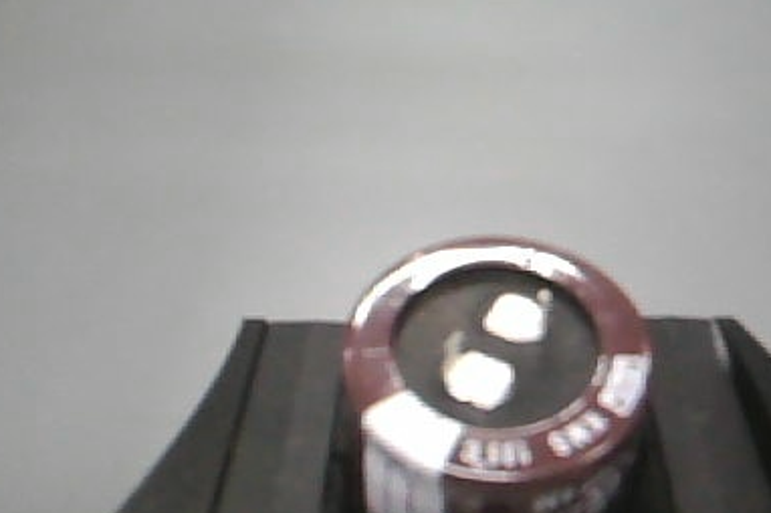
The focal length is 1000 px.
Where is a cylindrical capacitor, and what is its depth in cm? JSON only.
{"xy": [495, 354], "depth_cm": 9.8}
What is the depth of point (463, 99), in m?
1.715
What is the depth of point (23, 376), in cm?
123.0
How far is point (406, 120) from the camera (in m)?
1.657
